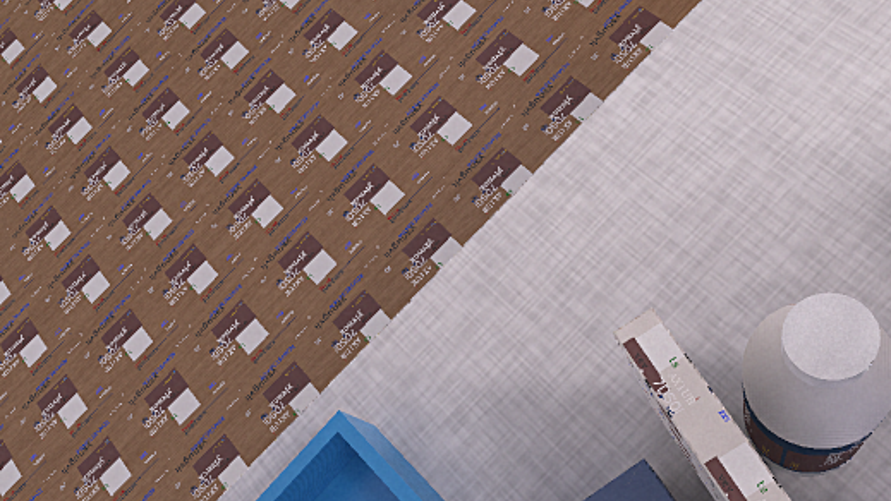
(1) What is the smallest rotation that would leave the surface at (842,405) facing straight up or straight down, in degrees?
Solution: 64 deg
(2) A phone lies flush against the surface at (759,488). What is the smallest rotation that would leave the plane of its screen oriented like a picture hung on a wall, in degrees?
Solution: 90 deg
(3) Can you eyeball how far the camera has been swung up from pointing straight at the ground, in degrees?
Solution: 30 deg
